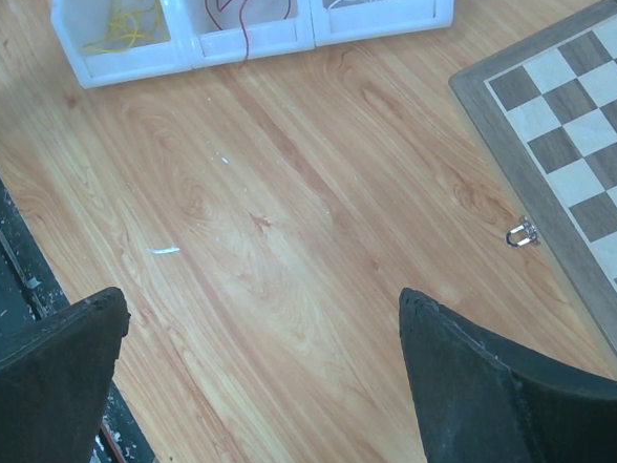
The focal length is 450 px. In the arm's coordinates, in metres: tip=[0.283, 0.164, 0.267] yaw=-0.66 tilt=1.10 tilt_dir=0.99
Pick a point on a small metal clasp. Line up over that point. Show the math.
Small metal clasp: at (531, 237)
Going straight down, the gripper lands at: (321, 327)
Offset right in the picture ≈ 0.176 m
Offset up in the picture ≈ 0.068 m
Picture right, in the arm's axes = (cos(yaw), sin(yaw)) = (cos(-0.66), sin(-0.66)) = (0.790, -0.613)
Picture up, in the arm's axes = (-sin(yaw), cos(yaw)) = (0.613, 0.790)
Move = offset right × picture right + offset up × picture up = 0.176 × (0.790, -0.613) + 0.068 × (0.613, 0.790) = (0.181, -0.054) m
Target = tip + move = (0.283, 0.164) + (0.181, -0.054) = (0.464, 0.110) m
Distance to move = √(0.181² + (-0.054)²) = 0.189 m
Lined up to begin with (within 0.02 m)? 0.189 ≥ 0.02, so no
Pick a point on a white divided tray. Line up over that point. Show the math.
White divided tray: at (176, 34)
Going straight down, the gripper lands at: (321, 327)
Offset right in the picture ≈ -0.121 m
Offset up in the picture ≈ 0.268 m
Picture right, in the arm's axes = (cos(yaw), sin(yaw)) = (cos(-0.66), sin(-0.66)) = (0.790, -0.613)
Picture up, in the arm's axes = (-sin(yaw), cos(yaw)) = (0.613, 0.790)
Move = offset right × picture right + offset up × picture up = -0.121 × (0.790, -0.613) + 0.268 × (0.613, 0.790) = (0.069, 0.286) m
Target = tip + move = (0.283, 0.164) + (0.069, 0.286) = (0.352, 0.450) m
Distance to move = √(0.069² + 0.286²) = 0.294 m
Lined up to begin with (within 0.02 m)? 0.294 ≥ 0.02, so no
